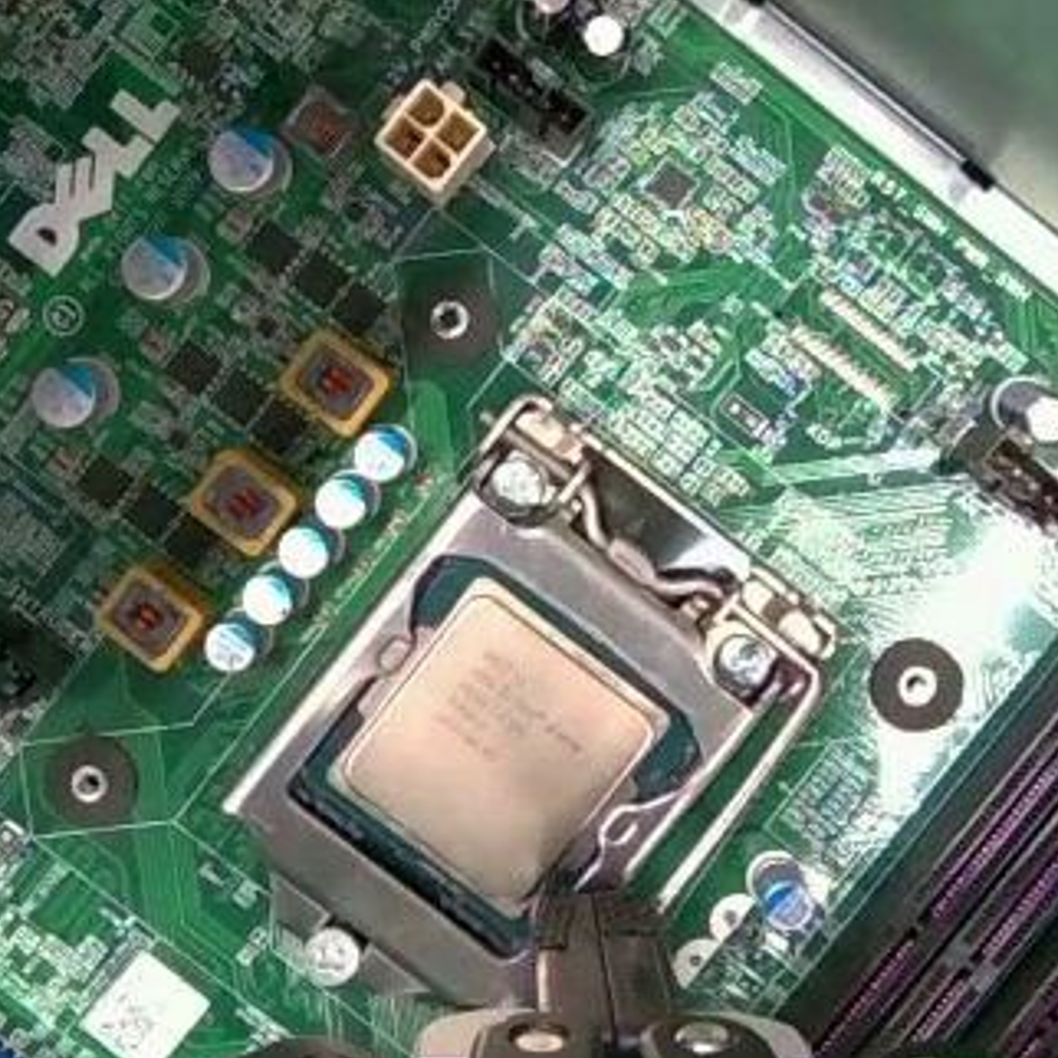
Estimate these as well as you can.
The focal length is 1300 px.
Query: The CPU socket width in millimeters?
Result: approx. 54 millimeters
Query: What does the white label at (139, 1020) measure across in millimeters?
Result: approx. 12 millimeters
Query: What's the distance from my viewpoint to the white label at (139, 1020) in millimeters?
Result: approx. 168 millimeters
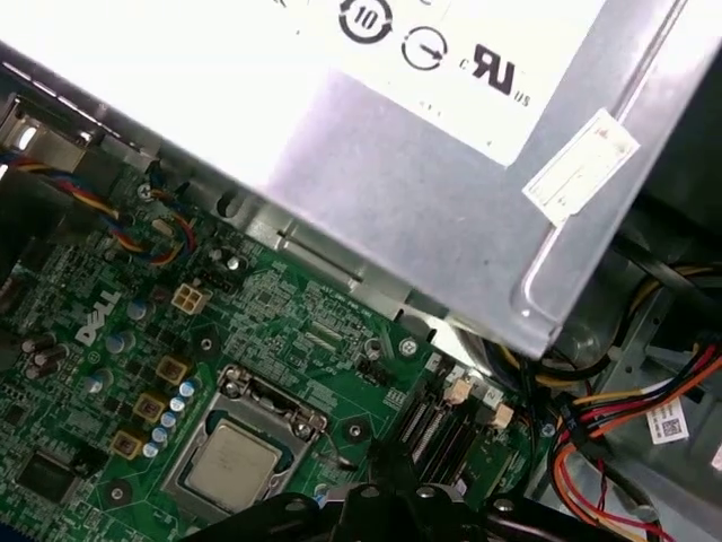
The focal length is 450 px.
Query: What's the distance from my viewpoint to the white label at (568, 183) in millimeters?
Result: approx. 57 millimeters
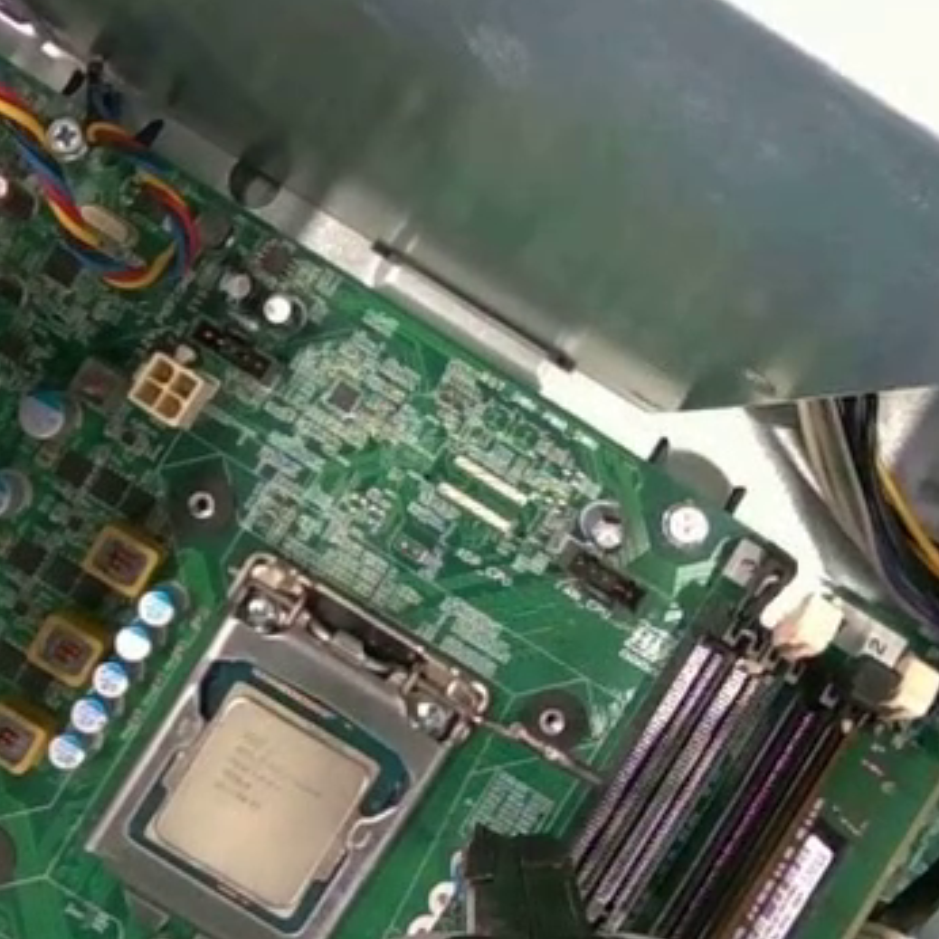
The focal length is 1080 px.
Query: What's the distance from my viewpoint to the CPU socket in millimeters?
Result: approx. 190 millimeters
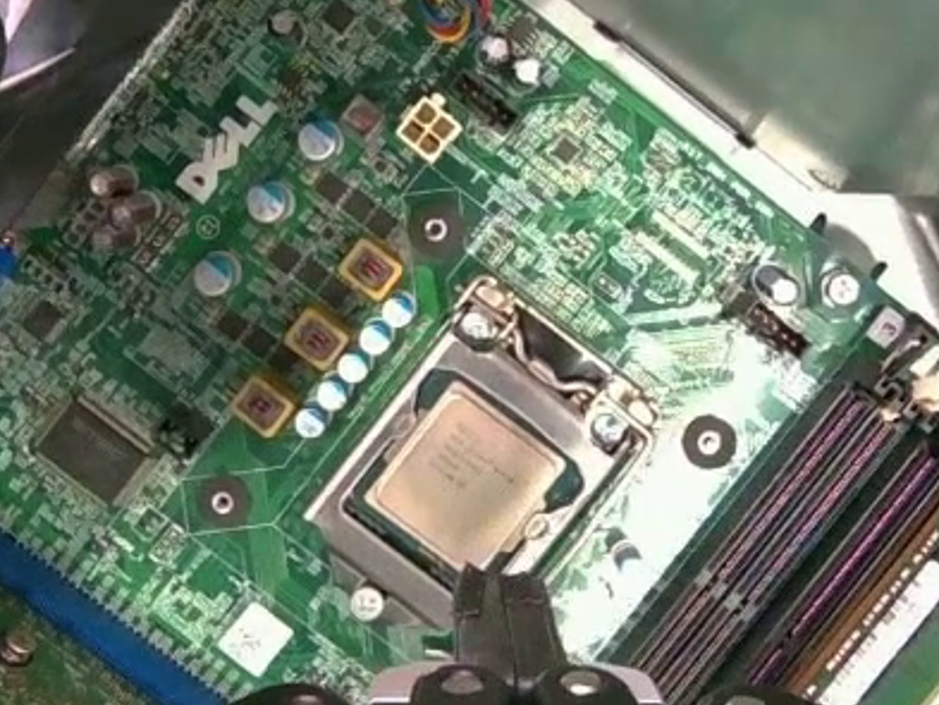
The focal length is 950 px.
Query: What's the distance from my viewpoint to the CPU socket in millimeters?
Result: approx. 200 millimeters
